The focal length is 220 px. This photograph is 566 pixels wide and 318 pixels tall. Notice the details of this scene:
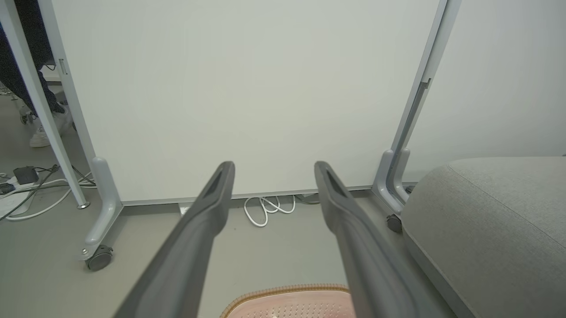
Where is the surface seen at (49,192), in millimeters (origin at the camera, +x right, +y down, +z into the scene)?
(-916, 157, 809)

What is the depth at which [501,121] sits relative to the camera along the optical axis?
33.51 inches

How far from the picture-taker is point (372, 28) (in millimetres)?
588

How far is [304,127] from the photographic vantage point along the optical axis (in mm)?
690

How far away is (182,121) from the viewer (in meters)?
0.608

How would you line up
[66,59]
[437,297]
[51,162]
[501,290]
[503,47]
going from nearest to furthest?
1. [501,290]
2. [66,59]
3. [437,297]
4. [503,47]
5. [51,162]

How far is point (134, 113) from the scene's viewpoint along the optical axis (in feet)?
1.882

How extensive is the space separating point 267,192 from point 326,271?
316mm

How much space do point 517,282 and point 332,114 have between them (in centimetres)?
54.8

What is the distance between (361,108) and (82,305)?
91.8cm

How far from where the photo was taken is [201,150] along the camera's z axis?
26.00 inches

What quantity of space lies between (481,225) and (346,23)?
565 mm

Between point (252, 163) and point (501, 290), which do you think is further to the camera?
point (252, 163)

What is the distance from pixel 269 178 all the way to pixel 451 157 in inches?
30.40

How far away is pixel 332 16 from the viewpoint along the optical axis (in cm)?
55.4

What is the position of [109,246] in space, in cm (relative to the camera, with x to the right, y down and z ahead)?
(-51.6, 28.3, 63.1)

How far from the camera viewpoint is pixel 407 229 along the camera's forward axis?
0.618 m

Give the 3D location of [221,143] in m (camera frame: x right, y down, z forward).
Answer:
(-0.185, -0.027, 0.662)

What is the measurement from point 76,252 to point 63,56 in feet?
1.769

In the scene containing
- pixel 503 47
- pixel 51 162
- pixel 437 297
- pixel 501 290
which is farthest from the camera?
pixel 51 162

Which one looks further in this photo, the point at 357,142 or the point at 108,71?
the point at 357,142

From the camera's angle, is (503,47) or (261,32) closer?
(261,32)

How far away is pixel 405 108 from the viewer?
0.732 metres
